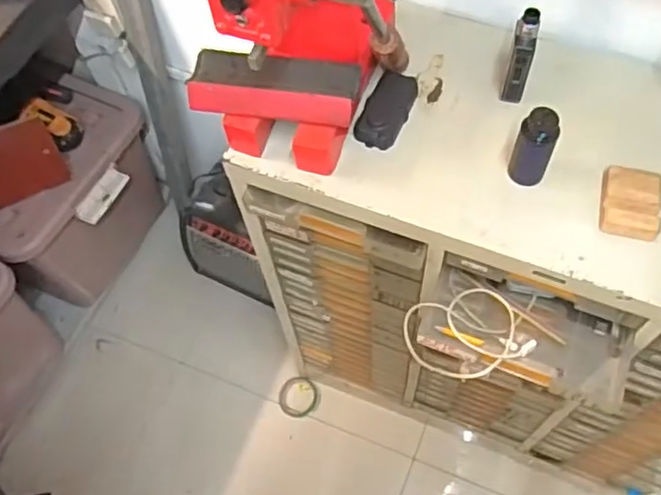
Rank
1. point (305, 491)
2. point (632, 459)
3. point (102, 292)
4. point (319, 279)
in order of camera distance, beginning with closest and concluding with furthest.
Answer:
point (319, 279) → point (632, 459) → point (305, 491) → point (102, 292)

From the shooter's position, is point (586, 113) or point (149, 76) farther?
point (149, 76)

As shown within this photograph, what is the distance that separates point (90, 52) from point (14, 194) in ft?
1.11

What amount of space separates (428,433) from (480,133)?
0.89 m

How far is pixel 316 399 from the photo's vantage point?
150.3cm

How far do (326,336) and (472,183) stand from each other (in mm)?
561

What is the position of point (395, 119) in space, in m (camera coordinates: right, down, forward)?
(0.079, -0.157, 0.753)

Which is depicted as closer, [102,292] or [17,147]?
[17,147]

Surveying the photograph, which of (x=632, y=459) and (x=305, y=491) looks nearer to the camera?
(x=632, y=459)

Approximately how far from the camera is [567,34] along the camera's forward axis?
793mm

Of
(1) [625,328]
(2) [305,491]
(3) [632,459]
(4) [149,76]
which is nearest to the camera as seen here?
(1) [625,328]

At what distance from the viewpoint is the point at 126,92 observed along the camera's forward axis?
4.572 ft

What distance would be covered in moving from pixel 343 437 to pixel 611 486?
0.58 m

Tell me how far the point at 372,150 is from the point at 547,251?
0.23 meters

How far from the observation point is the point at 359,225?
0.73 metres

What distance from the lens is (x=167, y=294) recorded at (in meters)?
1.72

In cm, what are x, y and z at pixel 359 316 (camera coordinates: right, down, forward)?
(4.9, 11.2, 102.7)

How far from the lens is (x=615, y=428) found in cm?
97.7

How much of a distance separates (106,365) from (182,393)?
0.675 feet

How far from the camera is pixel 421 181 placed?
71.6 centimetres

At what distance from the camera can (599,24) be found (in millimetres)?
772

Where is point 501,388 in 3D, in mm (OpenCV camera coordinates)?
(286, 234, 1030)

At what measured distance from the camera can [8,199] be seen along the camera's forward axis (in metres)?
1.35
